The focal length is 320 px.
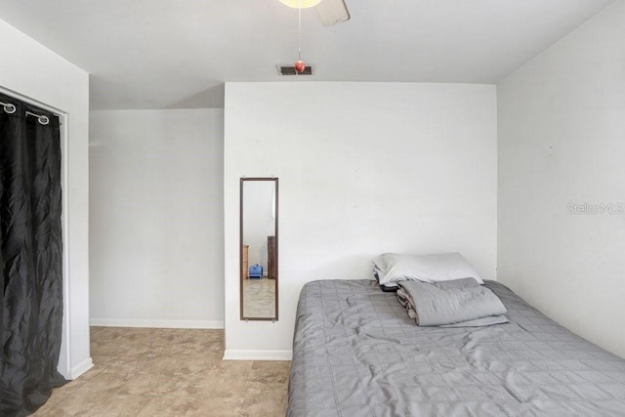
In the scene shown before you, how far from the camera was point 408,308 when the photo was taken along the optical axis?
6.75 ft

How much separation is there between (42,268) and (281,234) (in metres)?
1.78

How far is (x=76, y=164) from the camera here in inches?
103

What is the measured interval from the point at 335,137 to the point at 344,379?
2.10 m

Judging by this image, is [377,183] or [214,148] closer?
[377,183]

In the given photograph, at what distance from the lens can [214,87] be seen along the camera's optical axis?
3025 mm

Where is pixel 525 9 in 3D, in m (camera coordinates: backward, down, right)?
(-1.81, -1.13, 1.21)

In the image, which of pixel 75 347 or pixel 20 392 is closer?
pixel 20 392

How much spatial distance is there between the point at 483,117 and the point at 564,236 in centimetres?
129

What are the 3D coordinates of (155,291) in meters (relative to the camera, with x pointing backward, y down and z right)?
(-3.74, 0.97, -1.83)

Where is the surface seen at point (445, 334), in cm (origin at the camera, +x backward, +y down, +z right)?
(-176, 69, 74)

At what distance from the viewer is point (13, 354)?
204cm

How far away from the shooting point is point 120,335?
346 centimetres

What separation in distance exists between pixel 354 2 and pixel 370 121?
4.07ft

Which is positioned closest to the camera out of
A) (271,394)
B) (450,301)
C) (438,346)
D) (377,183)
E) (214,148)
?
(438,346)

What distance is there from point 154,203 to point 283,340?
219cm

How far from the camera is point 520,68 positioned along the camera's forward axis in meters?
2.53

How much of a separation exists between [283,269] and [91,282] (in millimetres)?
2516

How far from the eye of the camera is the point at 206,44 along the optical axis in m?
2.21

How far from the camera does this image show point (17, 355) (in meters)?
2.05

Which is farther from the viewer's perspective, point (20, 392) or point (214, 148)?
point (214, 148)

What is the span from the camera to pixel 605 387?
122 cm

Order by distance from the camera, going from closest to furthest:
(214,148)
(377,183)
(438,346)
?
(438,346) → (377,183) → (214,148)
